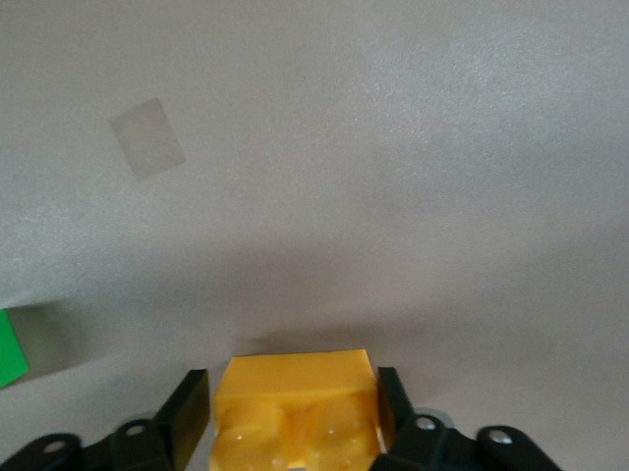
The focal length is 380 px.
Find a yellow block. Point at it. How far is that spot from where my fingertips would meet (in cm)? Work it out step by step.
Where the fingertips would meet: at (293, 383), depth: about 16.4 cm
Yellow block: at (298, 409), depth: about 13.8 cm
Forward = object depth - fingertip depth = 13.8 - 16.4 = -2.6 cm
Right of the fingertips: about 0.3 cm
Down from the fingertips: about 0.0 cm
Total distance = sqrt(forward^2 + right^2 + down^2) = sqrt((-2.6)^2 + 0.3^2 + 0.0^2) = 2.6 cm
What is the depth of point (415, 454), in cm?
9.4
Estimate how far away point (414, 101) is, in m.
0.167
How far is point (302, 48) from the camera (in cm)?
16.3
